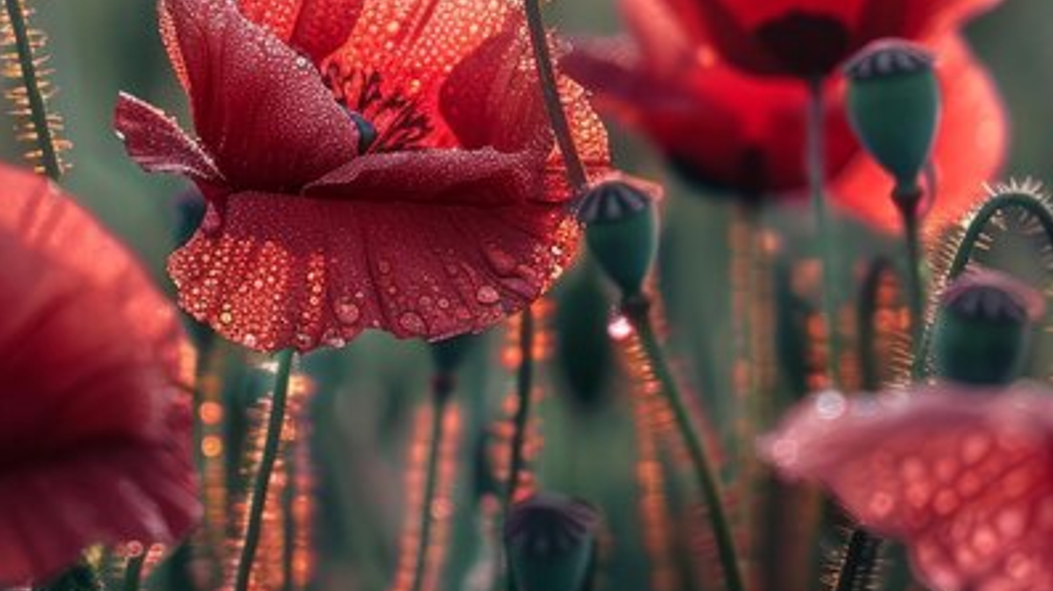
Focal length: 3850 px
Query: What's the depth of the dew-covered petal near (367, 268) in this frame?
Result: I'd say 478 mm.
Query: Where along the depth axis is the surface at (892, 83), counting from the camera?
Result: Roughly 503 mm from the viewpoint.
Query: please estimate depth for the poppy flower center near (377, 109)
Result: That's 534 mm.
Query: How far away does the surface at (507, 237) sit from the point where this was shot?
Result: I'd say 489 mm.
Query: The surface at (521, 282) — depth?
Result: The depth is 480 mm.
